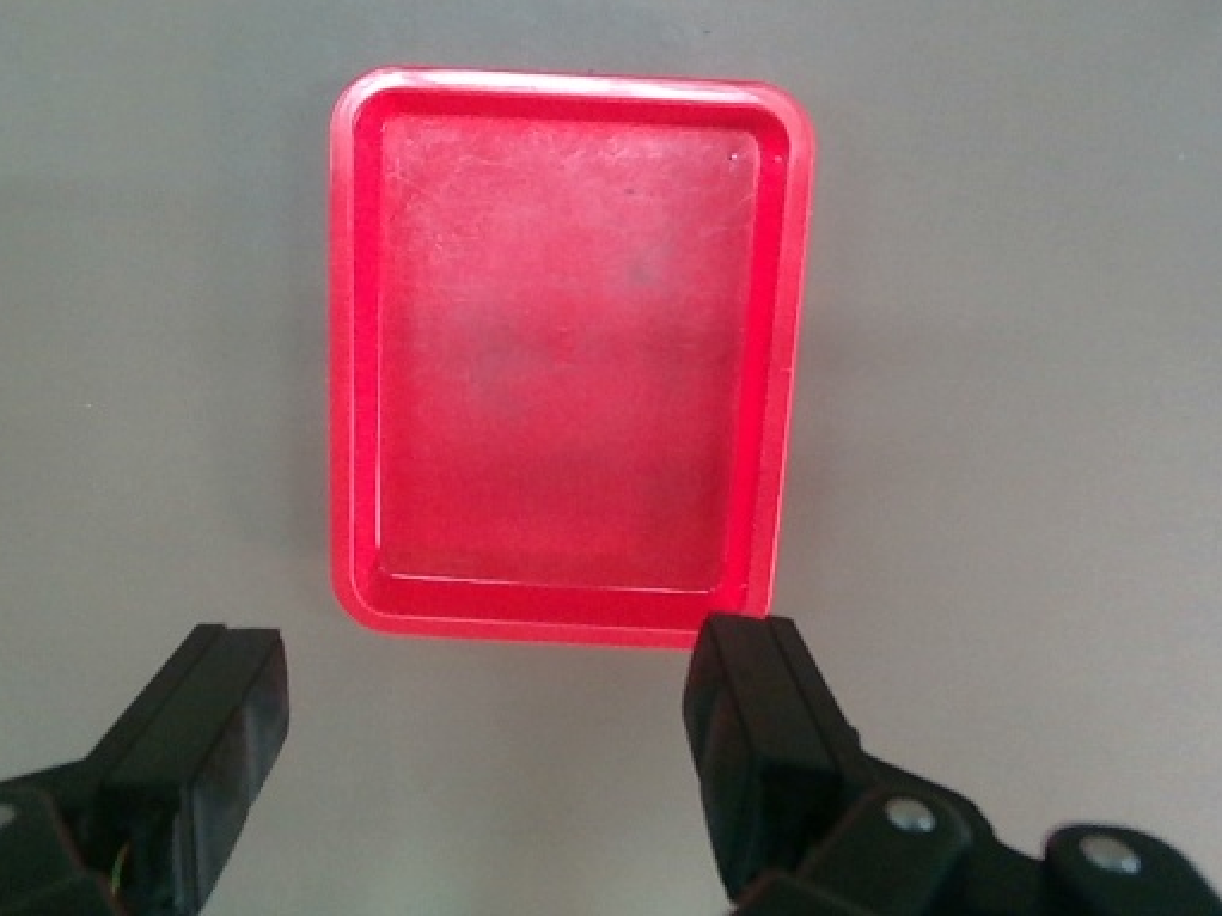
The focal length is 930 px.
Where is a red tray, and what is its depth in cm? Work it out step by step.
Pixel: (565, 252)
Edges: (548, 638), (574, 77)
Size in the image = sqrt((574 - 548)^2 + (638 - 77)^2) = 562 px
Real size ≈ 33.2 cm
Depth = focal length * real size / size in the image = 930 * 33.2 / 562 = 54.9 cm
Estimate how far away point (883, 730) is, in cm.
60.1
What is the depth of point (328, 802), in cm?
62.4
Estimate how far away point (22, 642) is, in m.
0.61
